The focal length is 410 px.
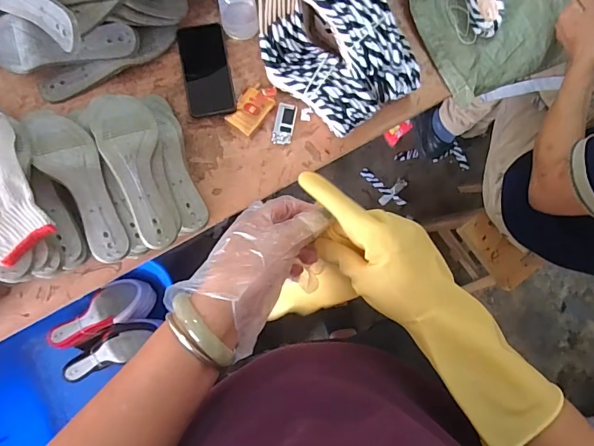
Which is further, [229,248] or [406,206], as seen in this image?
[406,206]

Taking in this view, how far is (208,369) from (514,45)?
2.532 feet

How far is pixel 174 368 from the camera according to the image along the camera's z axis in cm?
30.8

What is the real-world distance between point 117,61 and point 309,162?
350mm

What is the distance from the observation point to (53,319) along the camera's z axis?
1.346 m

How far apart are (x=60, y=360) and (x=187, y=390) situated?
1.290 metres

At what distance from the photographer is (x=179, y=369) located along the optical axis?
0.309 m

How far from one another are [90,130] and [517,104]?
83.7cm

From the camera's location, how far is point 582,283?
4.465 ft

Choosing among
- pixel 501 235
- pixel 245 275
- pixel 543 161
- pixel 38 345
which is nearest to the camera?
pixel 245 275

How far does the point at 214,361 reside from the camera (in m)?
0.319

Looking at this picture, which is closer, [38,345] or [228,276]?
[228,276]

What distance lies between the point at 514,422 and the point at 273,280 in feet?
0.739

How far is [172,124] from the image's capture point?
0.654 m

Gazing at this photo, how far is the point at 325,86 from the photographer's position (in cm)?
66.4

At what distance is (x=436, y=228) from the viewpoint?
1.250 metres

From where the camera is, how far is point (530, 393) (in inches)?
12.48

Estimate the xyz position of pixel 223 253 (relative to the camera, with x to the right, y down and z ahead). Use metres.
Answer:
(-0.059, 0.025, 0.344)

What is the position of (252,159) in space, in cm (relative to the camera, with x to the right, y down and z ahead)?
(-7.3, -10.7, 70.5)

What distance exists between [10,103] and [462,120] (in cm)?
101.8

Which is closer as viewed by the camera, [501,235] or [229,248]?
[229,248]

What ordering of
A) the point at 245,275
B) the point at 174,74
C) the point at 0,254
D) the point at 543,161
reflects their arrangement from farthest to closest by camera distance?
the point at 174,74, the point at 543,161, the point at 0,254, the point at 245,275

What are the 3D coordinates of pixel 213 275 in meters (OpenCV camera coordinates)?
(-0.065, 0.042, 0.331)
